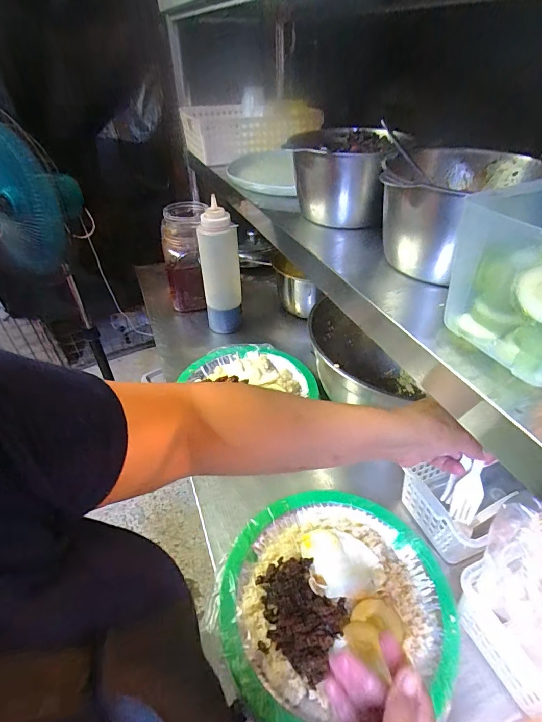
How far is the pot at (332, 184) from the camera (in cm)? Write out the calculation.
Endpoints: (285, 147), (393, 147)
Real size ≈ 15.6 cm
Size in pixels = 393 − 285 = 108 px
Focal length ≈ 380 px
Distance from the camera = focal length × real size / size in pixels = 380 × 15.6 / 108 = 54.9 cm
